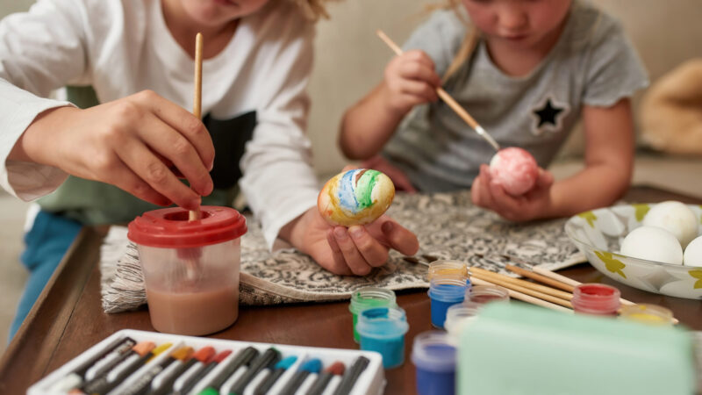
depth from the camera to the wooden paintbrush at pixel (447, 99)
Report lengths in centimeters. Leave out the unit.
84.6
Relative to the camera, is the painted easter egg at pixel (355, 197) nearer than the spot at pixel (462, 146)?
yes
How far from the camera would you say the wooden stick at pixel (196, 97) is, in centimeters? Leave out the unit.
58.7
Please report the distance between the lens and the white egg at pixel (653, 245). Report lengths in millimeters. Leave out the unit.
632
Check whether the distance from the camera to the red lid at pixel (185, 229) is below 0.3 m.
no
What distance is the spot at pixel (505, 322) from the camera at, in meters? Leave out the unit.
0.436
